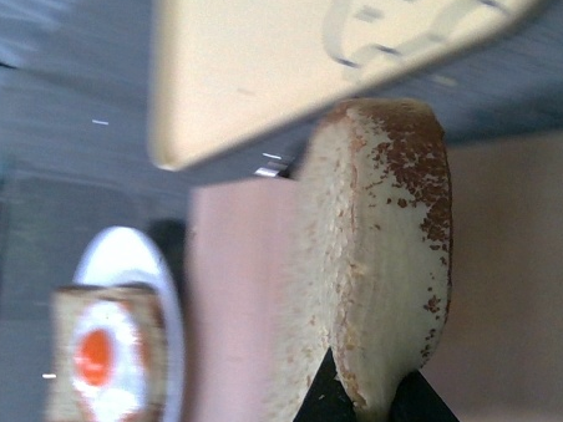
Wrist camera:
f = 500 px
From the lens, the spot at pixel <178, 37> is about 40.6 centimeters away.
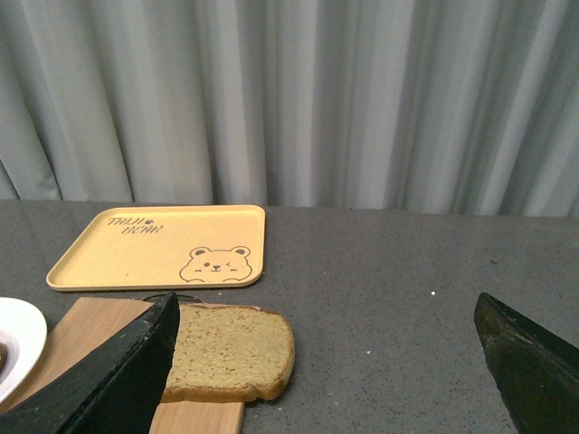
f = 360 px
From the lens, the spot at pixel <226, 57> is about 58.9 centimeters away.
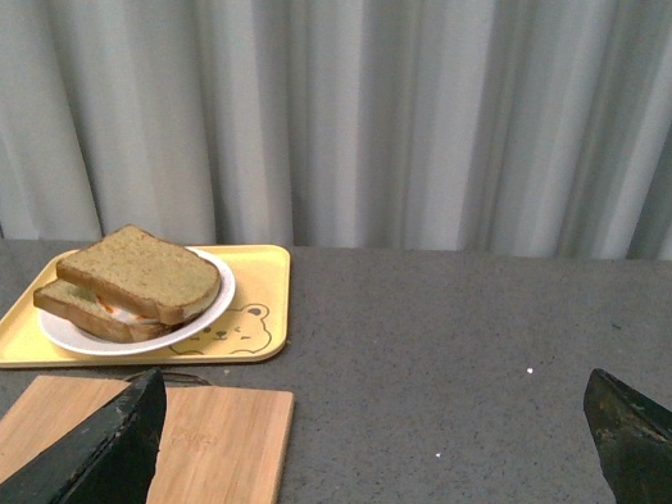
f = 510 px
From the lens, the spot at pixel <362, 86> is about 62.7 centimeters away.
